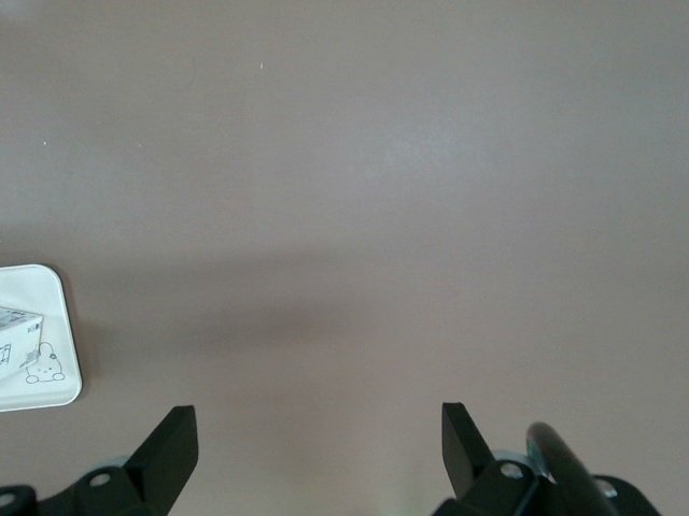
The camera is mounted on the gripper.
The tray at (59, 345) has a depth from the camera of 62.2 cm.
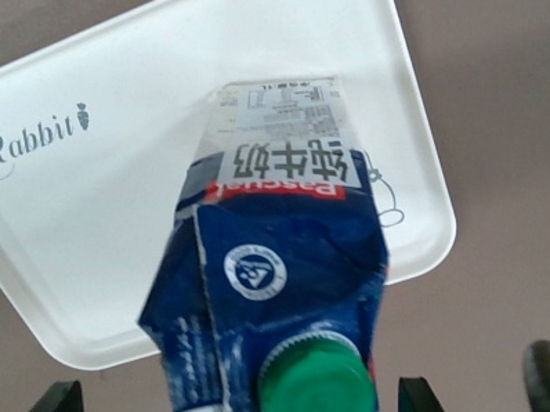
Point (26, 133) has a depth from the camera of 33.0 cm.
